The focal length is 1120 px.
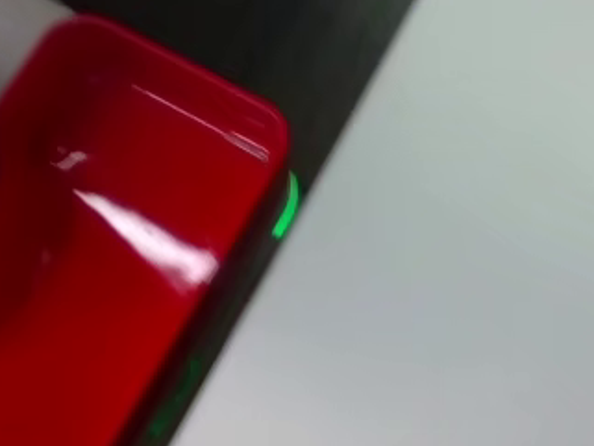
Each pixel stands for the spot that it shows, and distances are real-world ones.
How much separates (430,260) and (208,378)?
5.6 centimetres

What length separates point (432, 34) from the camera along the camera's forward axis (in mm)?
269

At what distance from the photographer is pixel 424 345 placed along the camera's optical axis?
0.25 meters

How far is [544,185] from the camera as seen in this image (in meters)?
0.26

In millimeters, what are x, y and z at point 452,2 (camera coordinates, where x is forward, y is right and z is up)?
(270, 38, 54)

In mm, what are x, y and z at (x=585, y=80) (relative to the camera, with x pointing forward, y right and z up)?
(264, 69, 34)

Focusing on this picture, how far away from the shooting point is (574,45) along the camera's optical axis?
10.47 inches

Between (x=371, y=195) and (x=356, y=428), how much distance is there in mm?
53

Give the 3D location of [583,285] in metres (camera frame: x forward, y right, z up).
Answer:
(0.254, 0.066, -0.015)

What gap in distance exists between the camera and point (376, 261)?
258 mm

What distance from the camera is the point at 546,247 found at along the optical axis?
256mm

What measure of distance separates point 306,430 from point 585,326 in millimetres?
67

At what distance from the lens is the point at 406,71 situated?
26.8cm

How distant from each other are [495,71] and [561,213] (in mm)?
38

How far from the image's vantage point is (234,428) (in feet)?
0.83

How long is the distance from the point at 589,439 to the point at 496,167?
0.07 meters

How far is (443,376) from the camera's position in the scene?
0.826 ft

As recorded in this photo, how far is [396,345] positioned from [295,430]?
0.095ft
